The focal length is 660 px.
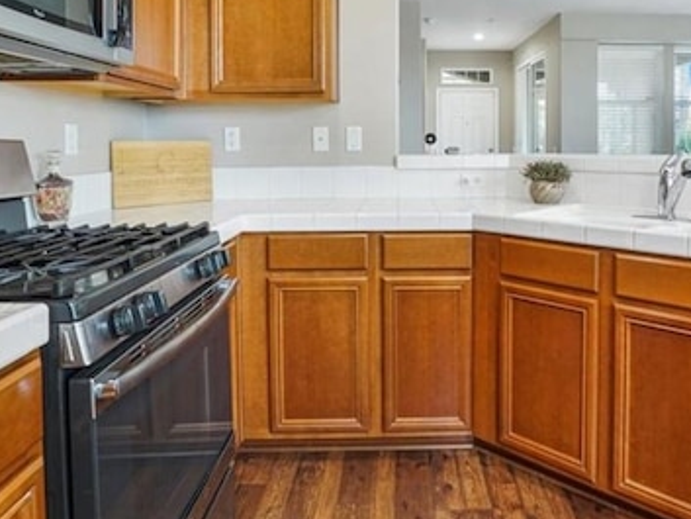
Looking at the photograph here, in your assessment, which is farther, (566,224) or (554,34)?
(554,34)

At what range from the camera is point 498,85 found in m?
9.60

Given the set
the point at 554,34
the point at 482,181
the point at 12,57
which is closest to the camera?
the point at 12,57

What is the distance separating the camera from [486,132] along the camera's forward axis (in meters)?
9.69

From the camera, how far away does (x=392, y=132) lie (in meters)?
2.85

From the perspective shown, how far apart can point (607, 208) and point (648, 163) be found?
9.0 inches

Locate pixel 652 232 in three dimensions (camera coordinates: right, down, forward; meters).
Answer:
(0.86, -0.07, 1.75)

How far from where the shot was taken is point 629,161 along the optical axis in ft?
7.91

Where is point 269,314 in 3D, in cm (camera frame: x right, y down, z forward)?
(-26, 19, 238)

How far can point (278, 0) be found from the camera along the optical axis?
7.96 ft

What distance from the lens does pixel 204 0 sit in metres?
2.43

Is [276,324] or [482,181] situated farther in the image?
[482,181]

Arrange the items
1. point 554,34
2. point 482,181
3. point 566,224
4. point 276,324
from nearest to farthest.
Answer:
point 566,224 → point 276,324 → point 482,181 → point 554,34

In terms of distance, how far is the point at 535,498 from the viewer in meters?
2.11

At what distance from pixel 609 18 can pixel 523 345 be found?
19.7 feet

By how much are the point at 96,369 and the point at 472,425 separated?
161 centimetres

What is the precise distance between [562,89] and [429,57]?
310 cm

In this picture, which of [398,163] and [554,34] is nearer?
[398,163]

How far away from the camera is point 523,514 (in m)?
2.02

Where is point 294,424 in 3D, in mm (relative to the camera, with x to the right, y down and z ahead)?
(-169, 578, 2441)

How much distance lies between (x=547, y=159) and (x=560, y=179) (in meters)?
0.15

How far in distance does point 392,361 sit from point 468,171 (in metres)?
0.95

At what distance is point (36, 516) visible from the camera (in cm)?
105
